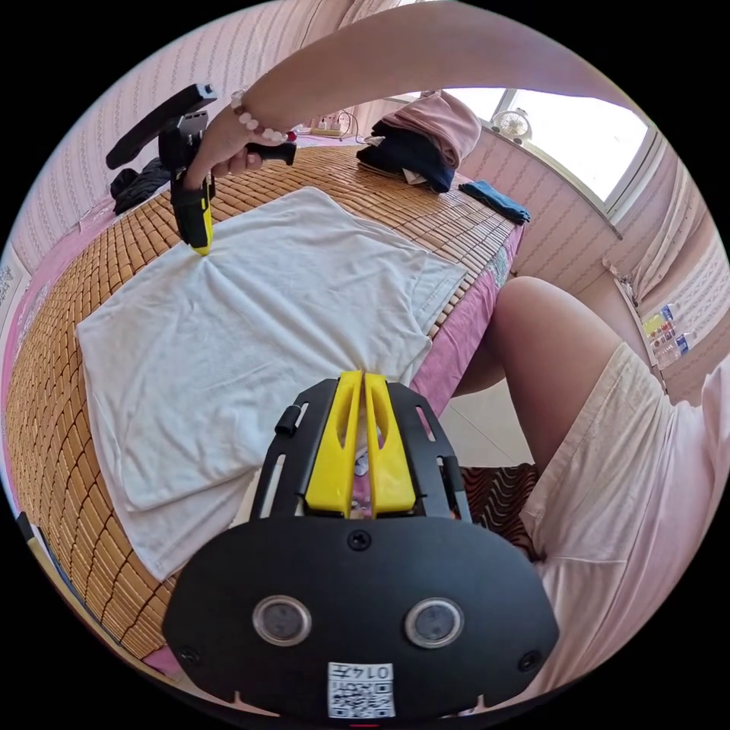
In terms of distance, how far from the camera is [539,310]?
9.36 inches

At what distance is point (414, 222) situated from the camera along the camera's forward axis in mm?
319

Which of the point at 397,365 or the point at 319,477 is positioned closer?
the point at 319,477

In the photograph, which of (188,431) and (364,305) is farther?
(364,305)

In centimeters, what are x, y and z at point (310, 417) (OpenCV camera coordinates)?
(-2.4, 1.9, 8.8)

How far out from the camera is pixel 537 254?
105.2 centimetres

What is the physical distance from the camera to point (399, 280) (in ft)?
0.761

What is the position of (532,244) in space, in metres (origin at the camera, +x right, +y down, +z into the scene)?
(1.111, -0.862, 1.024)

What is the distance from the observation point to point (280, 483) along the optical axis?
0.207 feet

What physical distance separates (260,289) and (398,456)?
0.200m

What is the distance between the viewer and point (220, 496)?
111 millimetres

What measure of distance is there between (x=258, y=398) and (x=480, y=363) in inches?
15.11

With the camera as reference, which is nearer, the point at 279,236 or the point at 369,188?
the point at 279,236

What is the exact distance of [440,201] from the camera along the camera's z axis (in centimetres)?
41.3

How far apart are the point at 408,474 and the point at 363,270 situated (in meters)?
0.220

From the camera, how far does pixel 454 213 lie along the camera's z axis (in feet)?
1.291

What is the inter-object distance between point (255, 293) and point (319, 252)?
9.3 centimetres

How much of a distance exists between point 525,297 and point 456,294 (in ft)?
0.434

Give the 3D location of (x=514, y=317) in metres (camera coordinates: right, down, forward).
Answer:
(0.223, -0.084, 0.274)

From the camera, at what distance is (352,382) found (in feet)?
0.369

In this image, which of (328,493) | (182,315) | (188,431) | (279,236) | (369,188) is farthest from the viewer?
(369,188)

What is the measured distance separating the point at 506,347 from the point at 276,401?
0.319 metres

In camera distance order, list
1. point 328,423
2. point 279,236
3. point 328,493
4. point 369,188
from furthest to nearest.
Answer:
1. point 369,188
2. point 279,236
3. point 328,423
4. point 328,493
